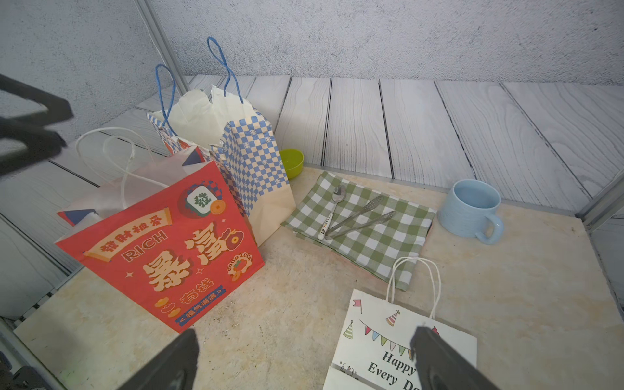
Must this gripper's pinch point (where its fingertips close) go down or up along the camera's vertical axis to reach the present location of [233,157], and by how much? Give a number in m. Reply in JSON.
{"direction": "up", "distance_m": 0.137}

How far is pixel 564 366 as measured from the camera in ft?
1.070

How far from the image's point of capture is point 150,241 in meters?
0.315

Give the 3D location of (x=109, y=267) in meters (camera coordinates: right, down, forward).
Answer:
(-0.268, 0.075, 0.292)

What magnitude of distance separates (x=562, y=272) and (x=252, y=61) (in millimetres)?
840

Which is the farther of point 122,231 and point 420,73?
point 420,73

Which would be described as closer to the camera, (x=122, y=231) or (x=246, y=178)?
(x=122, y=231)

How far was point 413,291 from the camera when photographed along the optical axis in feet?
1.365

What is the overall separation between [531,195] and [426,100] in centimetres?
31.0

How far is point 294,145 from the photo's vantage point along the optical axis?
2.315 feet

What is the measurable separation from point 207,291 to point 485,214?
1.815 feet

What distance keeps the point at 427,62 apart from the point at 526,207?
0.387 metres

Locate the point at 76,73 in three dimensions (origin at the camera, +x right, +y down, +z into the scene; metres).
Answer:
(-0.563, -0.305, 0.530)

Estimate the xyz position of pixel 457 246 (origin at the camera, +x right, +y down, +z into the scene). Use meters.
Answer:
(0.317, 0.078, 0.462)

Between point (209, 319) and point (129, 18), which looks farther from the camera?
point (129, 18)

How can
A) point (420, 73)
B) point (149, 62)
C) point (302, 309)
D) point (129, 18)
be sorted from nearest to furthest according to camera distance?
point (302, 309)
point (420, 73)
point (129, 18)
point (149, 62)

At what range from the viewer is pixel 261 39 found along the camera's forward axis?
57.9 cm

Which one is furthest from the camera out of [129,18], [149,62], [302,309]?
[149,62]

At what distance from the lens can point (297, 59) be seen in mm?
577

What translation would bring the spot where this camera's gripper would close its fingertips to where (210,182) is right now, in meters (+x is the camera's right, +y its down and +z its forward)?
(-0.152, -0.086, 0.241)

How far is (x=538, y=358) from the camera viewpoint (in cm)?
33.5

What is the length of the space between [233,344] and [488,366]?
1.383ft

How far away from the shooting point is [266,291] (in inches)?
17.96

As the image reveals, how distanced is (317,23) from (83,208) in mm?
557

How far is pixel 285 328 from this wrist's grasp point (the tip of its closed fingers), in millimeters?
353

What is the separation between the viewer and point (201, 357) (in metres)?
0.393

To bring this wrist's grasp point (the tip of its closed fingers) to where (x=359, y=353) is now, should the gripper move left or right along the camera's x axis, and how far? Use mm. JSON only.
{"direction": "right", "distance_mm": 84}
